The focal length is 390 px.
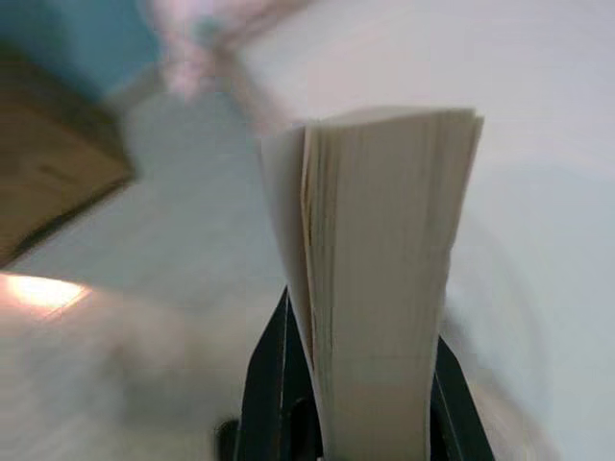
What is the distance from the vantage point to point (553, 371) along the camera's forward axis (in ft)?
0.744

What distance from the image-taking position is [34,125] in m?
0.758

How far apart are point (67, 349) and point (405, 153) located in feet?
3.401

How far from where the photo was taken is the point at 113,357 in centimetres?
83.5

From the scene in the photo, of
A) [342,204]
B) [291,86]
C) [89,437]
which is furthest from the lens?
[89,437]

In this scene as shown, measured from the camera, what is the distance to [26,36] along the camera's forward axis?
80.6cm

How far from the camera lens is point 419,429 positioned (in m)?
0.065

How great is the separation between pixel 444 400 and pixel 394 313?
2.0 centimetres

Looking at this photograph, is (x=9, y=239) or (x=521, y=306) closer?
(x=521, y=306)

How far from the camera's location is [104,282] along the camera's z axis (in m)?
0.914

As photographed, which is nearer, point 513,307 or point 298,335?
point 298,335

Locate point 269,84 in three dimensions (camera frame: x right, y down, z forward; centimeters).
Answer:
(-4.2, -15.2, 42.1)

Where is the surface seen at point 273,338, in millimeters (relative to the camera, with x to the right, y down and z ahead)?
(-7, 22, 75)

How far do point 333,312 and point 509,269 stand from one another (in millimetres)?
231

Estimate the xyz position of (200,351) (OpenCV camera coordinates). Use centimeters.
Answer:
(-21.6, 25.3, 77.8)

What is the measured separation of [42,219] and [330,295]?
0.990m

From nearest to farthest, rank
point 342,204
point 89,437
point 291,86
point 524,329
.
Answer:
point 342,204
point 524,329
point 291,86
point 89,437

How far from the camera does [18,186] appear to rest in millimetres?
795

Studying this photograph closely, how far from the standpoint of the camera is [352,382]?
0.207 ft

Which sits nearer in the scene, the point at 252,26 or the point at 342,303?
the point at 342,303

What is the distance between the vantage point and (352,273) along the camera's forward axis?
6.0 centimetres

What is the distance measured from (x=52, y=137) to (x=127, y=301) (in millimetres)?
376
